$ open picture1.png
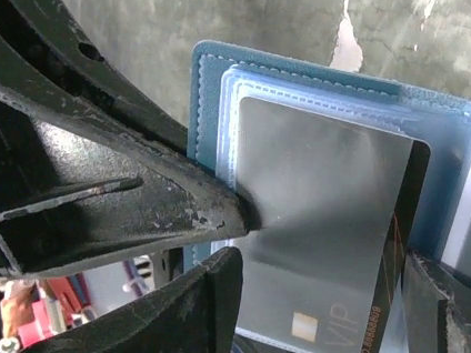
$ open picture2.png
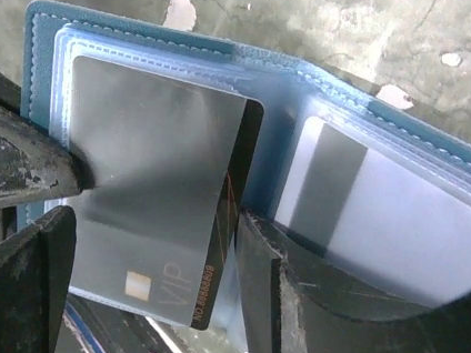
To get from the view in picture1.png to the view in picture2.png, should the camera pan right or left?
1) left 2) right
2
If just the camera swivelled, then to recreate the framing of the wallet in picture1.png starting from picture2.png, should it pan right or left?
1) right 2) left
2
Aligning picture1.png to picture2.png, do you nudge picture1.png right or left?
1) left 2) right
1
